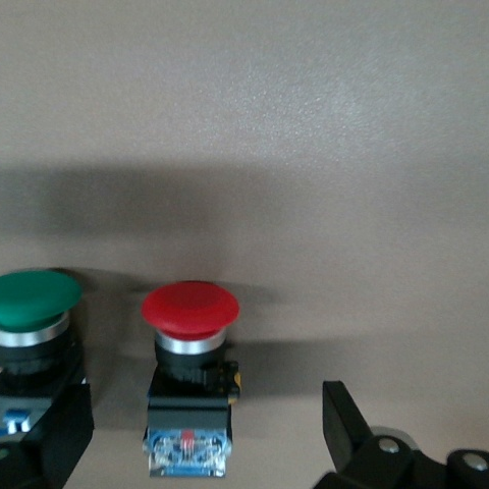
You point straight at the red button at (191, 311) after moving six millimetres to the left and thirty-four millimetres up.
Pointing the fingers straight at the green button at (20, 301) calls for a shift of seventy millimetres to the left and forty millimetres up.
